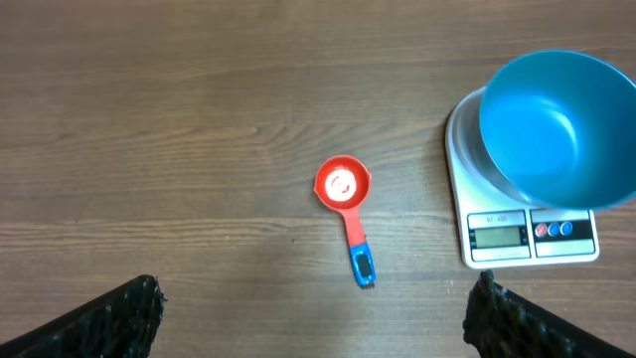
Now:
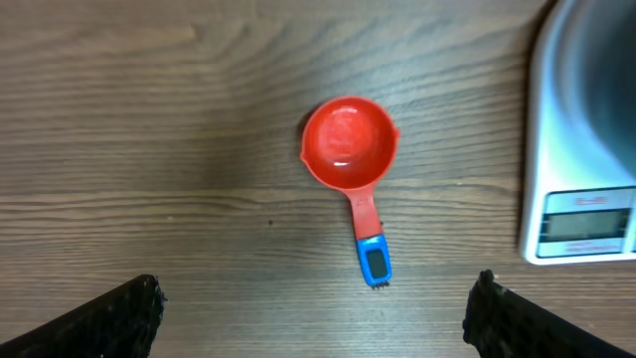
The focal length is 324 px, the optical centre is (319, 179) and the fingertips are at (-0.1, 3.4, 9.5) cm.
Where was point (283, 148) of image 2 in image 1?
[303, 192]
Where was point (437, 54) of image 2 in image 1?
[392, 140]
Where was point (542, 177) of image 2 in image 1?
[462, 204]
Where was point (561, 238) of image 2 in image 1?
[485, 246]
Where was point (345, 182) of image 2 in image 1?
[340, 205]
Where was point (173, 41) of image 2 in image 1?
[244, 134]
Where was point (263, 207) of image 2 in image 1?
[289, 230]
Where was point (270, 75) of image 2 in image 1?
[297, 151]
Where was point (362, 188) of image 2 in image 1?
[351, 209]
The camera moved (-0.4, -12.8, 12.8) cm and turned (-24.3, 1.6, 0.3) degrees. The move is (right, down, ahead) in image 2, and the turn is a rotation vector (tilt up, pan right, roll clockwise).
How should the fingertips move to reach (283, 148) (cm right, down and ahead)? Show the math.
Match in image 1: (303, 192)
Lens distortion: small
Without the rotation = (303, 192) rotated by (24.3, -1.6, -0.3) degrees = (292, 48)
Parallax in y = 48 − 148 = -100 px
Pixels from centre = 48 − 179 = -131 px
Depth = (focal length × move down − pixels from centre × move ahead) / parallax = (324 × (-12.8) − (-131) × 12.8) / (-100) = (-4147.2 − (-1676.8)) / (-100) = -2470.4 / (-100) = 24.7 cm
Right of the camera = (x − centre x) × depth / focal length = (283 − 319) × 24.7 / 324 = -2.7 cm
Down from the camera = (y − centre y) × depth / focal length = (148 − 179) × 24.7 / 324 = -2.4 cm
Offset = (right, down, depth) − fingertips = (-2.7, -2.4, 24.7) − (-0.1, 3.4, 9.5) = (-2.6, -5.8, 15.2) cm
Would the fingertips close on that exact spot? no
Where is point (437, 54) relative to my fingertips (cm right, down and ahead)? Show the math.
Match in image 1: (392, 140)
Lens distortion: small
Without the rotation = (392, 140) rotated by (24.3, -1.6, -0.3) degrees = (393, -17)
Parallax in y = -17 − 54 = -71 px
Pixels from centre = -17 − 179 = -196 px
Depth = (focal length × move down − pixels from centre × move ahead) / parallax = (324 × (-12.8) − (-196) × 12.8) / (-71) = (-4147.2 − (-2508.8)) / (-71) = -1638.4 / (-71) = 23.1 cm
Right of the camera = (x − centre x) × depth / focal length = (437 − 319) × 23.1 / 324 = 8.4 cm
Down from the camera = (y − centre y) × depth / focal length = (54 − 179) × 23.1 / 324 = -8.9 cm
Offset = (right, down, depth) − fingertips = (8.4, -8.9, 23.1) − (-0.1, 3.4, 9.5) = (8.5, -12.3, 13.6) cm
Would the fingertips close on that exact spot? no
